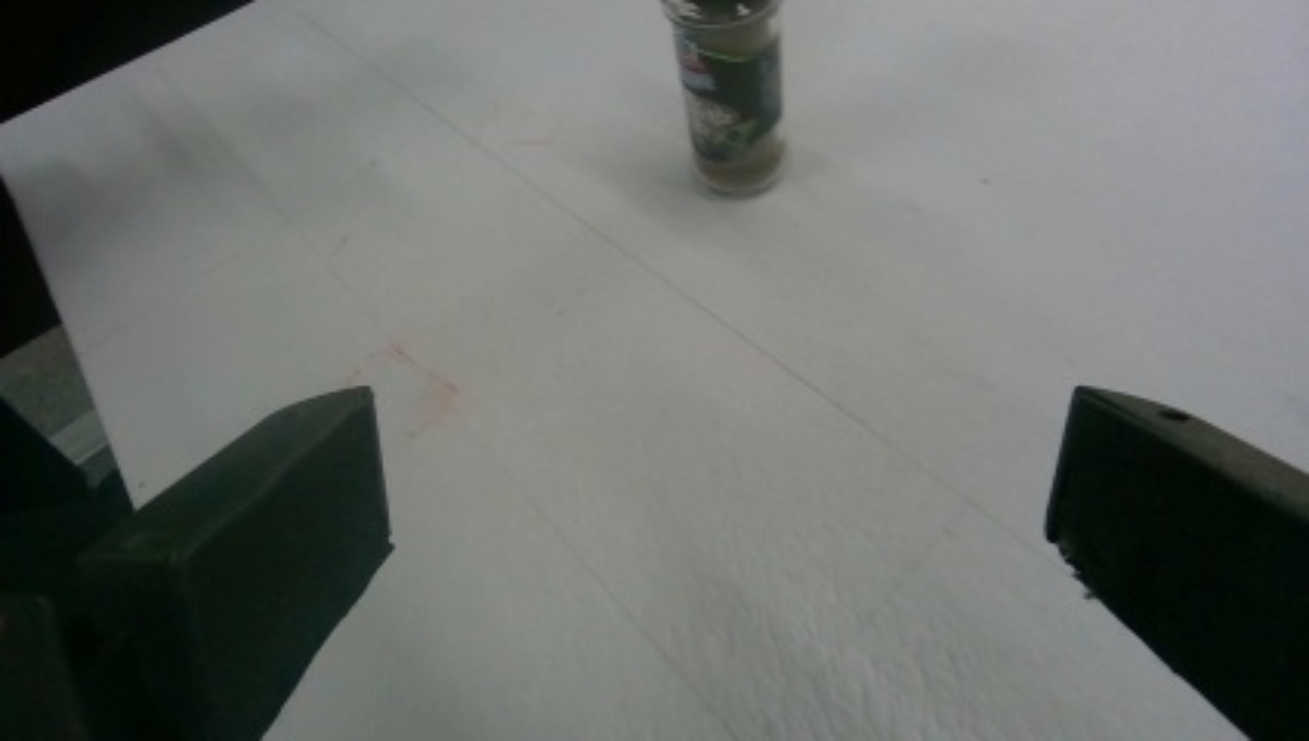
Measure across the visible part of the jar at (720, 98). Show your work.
Physical span: about 3.7 cm
Edges: (683, 98), (782, 98)
Span in the image = 782 - 683 = 99 px
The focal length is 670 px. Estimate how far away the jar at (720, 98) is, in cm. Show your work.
Distance from the camera = focal length * physical span / span in the image = 670 * 3.7 / 99 = 25.0 cm
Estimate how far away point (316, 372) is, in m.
0.26
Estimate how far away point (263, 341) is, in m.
0.28
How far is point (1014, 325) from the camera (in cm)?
22.4
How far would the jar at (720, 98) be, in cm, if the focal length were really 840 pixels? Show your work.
Distance from the camera = focal length * physical span / span in the image = 840 * 3.7 / 99 = 31.4 cm
